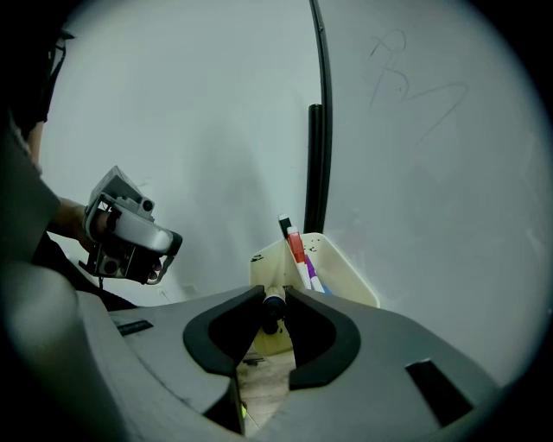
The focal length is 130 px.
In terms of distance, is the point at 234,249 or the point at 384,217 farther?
the point at 234,249

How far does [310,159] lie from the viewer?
0.163 m

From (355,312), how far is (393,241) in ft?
0.179

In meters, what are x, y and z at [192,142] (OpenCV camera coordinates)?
(-0.353, -0.322, 0.442)

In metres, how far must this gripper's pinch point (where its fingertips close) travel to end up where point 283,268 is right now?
0.076

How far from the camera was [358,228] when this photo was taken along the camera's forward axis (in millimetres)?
109

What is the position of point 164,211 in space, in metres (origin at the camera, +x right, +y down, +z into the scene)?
(-0.544, -0.039, 0.518)

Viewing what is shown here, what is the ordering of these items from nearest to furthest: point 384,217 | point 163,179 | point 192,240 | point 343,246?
point 384,217, point 343,246, point 163,179, point 192,240

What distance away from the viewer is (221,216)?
0.590 m

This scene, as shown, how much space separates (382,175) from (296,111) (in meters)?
0.593

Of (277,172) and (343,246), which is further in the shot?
(277,172)

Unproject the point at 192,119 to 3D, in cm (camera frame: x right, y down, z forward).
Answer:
(-35.0, -41.2, 40.5)

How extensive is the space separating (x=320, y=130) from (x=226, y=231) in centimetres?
59.9

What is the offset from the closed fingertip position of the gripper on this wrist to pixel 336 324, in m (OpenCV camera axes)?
(0.034, -0.005, -0.059)

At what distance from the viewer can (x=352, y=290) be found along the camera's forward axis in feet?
0.348

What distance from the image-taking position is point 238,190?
1.844ft

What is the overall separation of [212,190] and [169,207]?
0.239 m

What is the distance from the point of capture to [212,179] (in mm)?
519

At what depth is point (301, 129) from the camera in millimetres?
510

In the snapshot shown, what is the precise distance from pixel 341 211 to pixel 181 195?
63.8cm

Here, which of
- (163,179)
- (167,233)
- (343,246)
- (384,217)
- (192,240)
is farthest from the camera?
(192,240)

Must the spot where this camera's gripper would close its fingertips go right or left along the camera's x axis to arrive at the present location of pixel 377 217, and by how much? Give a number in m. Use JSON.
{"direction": "right", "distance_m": 0.084}

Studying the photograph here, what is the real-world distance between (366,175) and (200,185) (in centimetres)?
60.1

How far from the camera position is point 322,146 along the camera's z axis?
14.4 centimetres

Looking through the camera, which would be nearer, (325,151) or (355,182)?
(355,182)

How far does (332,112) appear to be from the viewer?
0.383ft

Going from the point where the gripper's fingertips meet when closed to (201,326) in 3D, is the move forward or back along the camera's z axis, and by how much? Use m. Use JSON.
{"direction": "back", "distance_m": 0.065}
